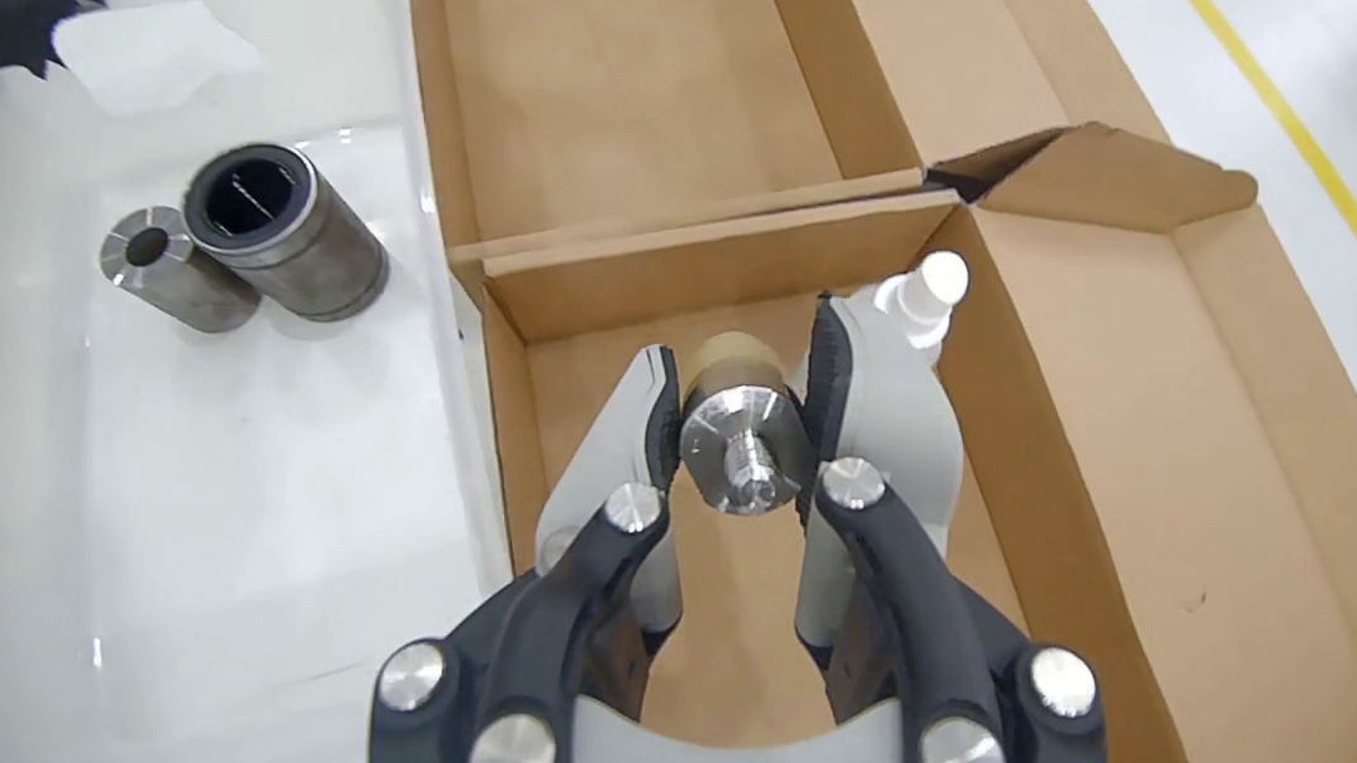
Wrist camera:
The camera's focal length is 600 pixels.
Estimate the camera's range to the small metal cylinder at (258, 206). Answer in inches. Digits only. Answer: 9.5
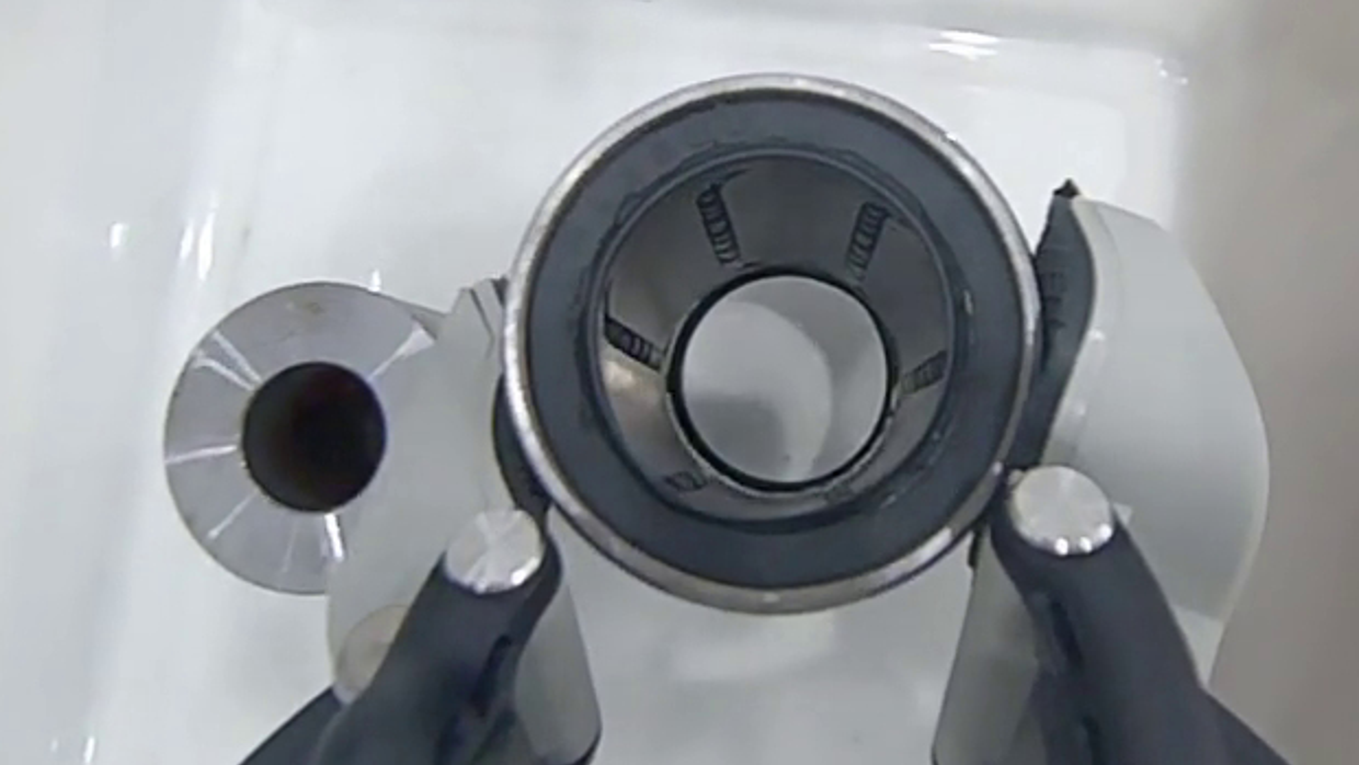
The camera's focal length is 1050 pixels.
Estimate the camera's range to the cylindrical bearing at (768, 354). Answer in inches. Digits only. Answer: 6.7
